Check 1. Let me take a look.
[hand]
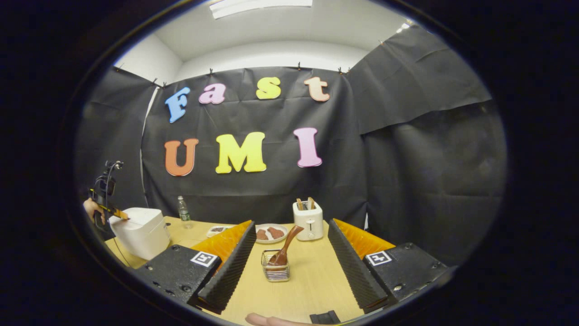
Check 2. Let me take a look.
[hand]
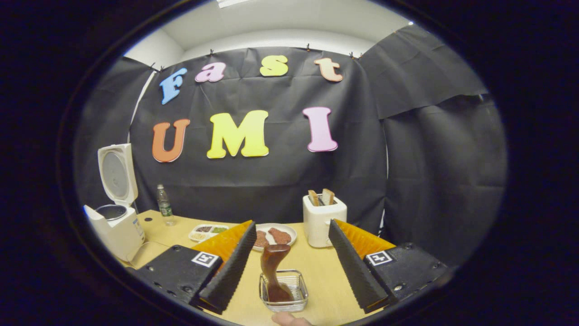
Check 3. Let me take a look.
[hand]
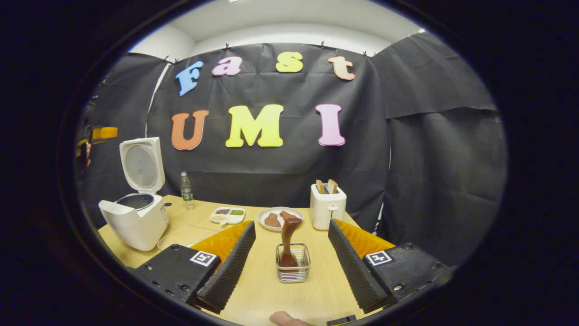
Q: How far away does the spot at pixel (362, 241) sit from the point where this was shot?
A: roughly 3.6 in
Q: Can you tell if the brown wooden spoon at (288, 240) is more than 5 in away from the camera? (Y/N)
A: Y
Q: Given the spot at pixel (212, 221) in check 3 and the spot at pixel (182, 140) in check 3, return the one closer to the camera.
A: the spot at pixel (212, 221) in check 3
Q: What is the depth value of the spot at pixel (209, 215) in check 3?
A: roughly 23.5 in
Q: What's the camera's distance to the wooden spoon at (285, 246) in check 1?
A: roughly 14.7 in
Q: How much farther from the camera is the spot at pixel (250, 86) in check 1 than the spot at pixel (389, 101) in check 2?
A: 12.7 in
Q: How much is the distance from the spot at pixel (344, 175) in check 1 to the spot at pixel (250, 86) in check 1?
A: roughly 43.5 in
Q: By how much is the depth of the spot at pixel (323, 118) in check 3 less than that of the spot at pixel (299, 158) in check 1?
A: 5.3 in
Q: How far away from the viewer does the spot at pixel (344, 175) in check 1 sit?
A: roughly 39.9 in
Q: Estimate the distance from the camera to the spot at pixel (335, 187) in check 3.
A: roughly 23.4 in
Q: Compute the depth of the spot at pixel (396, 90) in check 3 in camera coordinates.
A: roughly 26.7 in
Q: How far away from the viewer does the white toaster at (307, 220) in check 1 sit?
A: roughly 22.8 in
